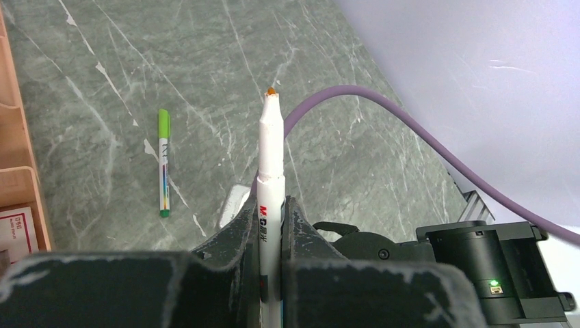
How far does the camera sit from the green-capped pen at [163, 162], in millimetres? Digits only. 362
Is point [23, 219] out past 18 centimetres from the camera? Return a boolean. true
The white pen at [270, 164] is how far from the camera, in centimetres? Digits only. 9.7
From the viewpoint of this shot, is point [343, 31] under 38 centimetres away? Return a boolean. false
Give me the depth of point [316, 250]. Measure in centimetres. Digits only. 8.0
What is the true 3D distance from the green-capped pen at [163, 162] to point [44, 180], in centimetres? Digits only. 11.6
